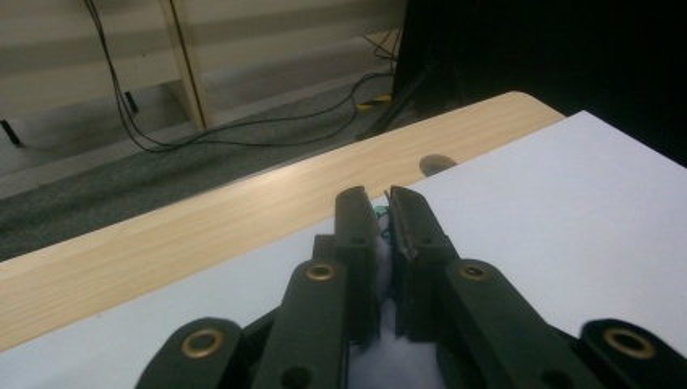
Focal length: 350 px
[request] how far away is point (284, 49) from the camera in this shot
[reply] 140.6 centimetres
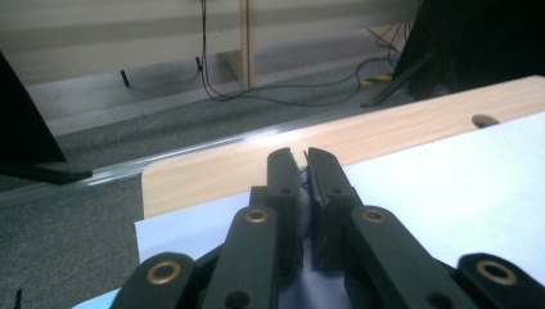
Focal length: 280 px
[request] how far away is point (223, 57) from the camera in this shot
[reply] 174.6 centimetres
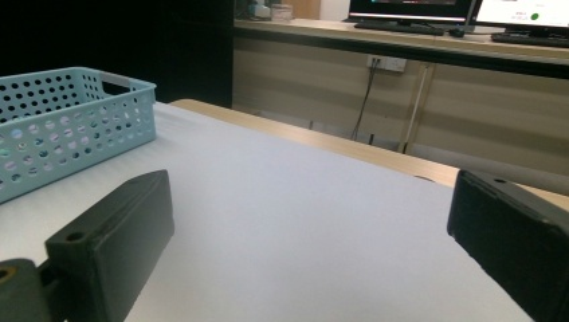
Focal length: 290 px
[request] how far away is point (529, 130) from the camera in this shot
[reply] 121.8 centimetres
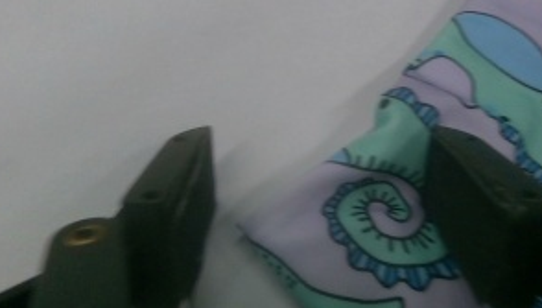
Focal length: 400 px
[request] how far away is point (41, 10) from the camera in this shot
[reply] 13.7 centimetres
